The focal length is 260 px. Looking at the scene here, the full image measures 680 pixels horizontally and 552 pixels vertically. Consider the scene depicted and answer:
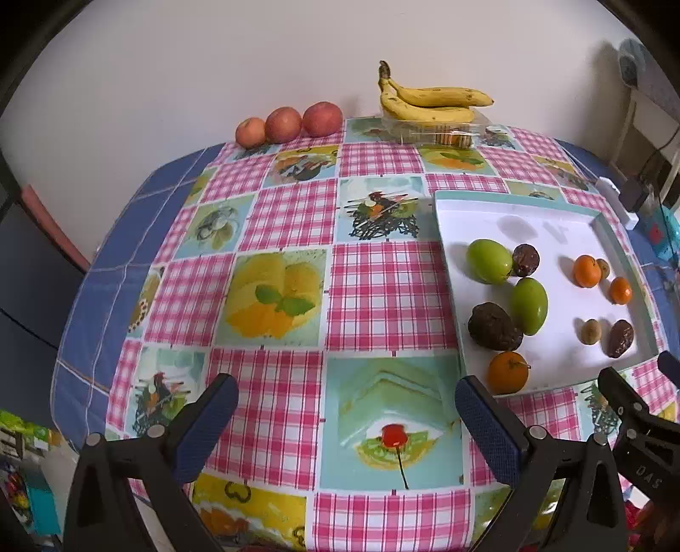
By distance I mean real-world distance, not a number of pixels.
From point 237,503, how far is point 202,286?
9.71 inches

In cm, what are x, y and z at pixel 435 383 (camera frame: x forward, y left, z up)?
(20.3, -7.7, -7.2)

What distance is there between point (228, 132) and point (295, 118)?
0.216m

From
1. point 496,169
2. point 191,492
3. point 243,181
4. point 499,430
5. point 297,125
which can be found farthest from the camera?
point 297,125

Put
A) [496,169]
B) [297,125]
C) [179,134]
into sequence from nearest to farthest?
[496,169] → [297,125] → [179,134]

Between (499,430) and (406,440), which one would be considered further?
(406,440)

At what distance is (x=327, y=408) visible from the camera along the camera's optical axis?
20.4 centimetres

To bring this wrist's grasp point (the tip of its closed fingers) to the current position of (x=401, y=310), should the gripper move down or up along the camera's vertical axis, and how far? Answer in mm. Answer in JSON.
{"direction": "up", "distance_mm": 24}

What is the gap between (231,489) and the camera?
168 mm

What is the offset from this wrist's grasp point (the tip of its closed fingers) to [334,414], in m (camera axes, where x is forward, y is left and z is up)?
(0.070, 0.008, -0.061)

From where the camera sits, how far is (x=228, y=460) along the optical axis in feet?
0.601

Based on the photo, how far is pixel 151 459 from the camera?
48mm

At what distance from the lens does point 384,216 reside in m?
0.305

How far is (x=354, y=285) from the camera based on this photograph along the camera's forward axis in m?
0.261

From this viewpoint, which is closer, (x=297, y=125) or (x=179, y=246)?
(x=179, y=246)

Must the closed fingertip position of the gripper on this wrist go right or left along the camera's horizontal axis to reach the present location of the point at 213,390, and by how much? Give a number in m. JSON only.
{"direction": "left", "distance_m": 0.049}

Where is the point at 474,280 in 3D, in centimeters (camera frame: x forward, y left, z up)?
(24.1, -13.2, 1.8)

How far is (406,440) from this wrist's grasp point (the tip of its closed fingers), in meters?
0.105

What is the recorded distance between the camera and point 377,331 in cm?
23.4

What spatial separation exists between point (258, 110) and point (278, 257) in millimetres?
433

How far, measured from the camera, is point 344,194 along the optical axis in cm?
33.2

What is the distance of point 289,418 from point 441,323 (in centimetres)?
16.0

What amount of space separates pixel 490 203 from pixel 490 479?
0.993 ft

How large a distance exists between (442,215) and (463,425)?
0.232m

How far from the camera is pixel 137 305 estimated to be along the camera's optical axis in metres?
0.295

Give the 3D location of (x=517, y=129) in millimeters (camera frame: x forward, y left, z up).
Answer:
(403, -394, 387)

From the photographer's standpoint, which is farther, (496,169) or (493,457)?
(496,169)
